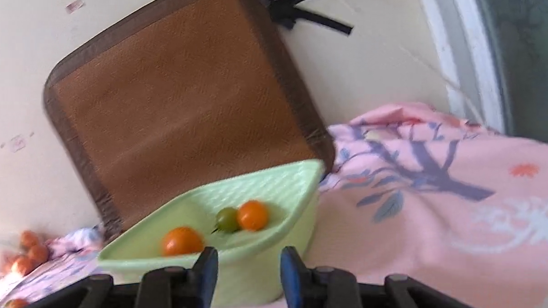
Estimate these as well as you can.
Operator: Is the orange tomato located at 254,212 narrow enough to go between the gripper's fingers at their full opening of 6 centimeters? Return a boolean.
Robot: true
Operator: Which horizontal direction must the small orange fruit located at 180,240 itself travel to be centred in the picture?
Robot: right
